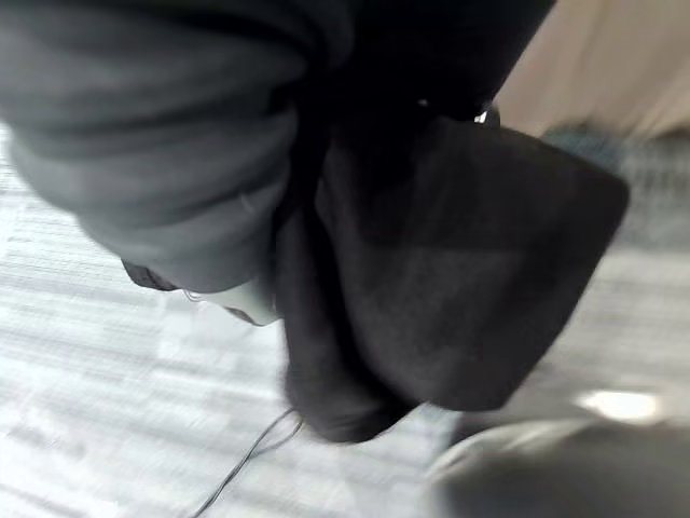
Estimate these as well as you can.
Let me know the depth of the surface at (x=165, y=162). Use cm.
About 7.7 cm
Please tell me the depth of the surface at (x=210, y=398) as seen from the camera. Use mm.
About 802 mm
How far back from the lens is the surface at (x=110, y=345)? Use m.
About 0.880 m
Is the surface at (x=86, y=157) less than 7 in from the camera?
Yes
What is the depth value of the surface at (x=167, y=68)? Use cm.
About 6.1 cm
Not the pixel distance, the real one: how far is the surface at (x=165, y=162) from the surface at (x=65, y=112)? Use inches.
About 0.8 in
